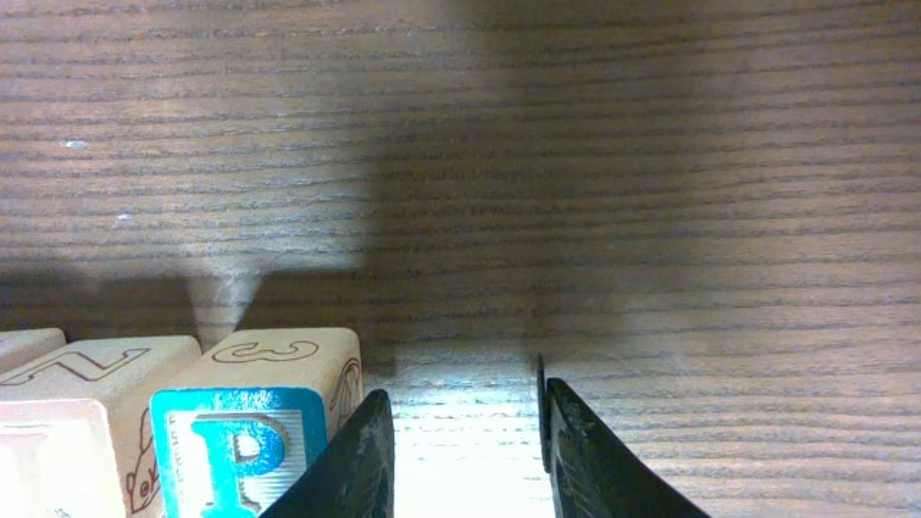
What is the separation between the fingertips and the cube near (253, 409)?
0.039 meters away.

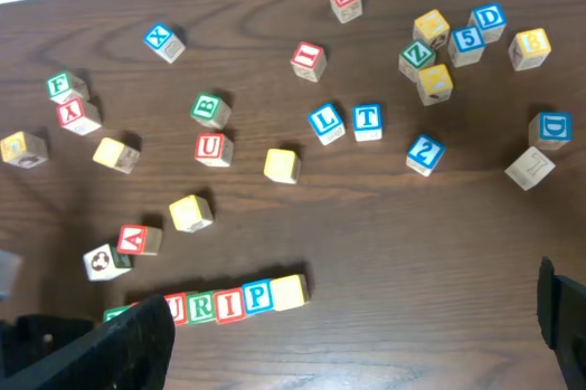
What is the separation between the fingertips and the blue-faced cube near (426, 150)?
0.303 meters away.

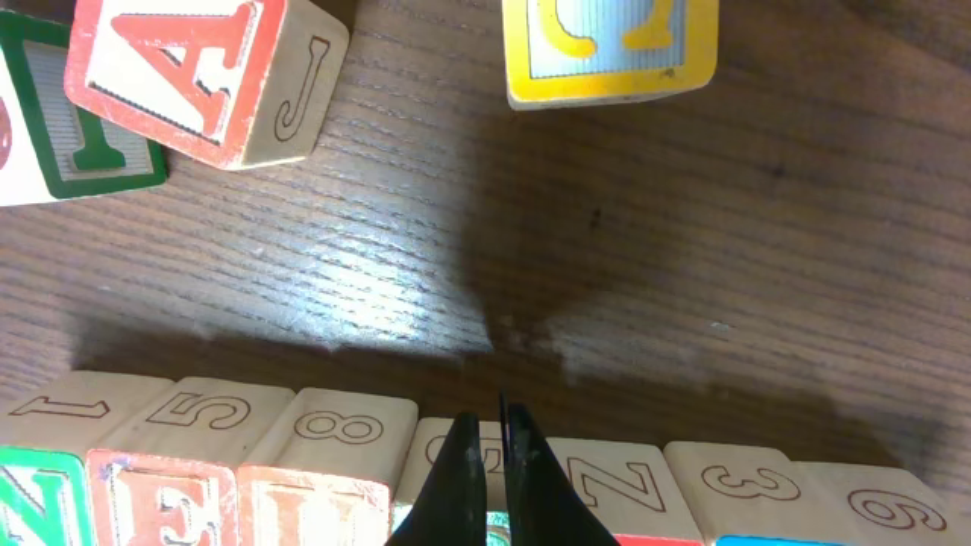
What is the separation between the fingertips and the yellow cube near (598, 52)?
0.073 meters away.

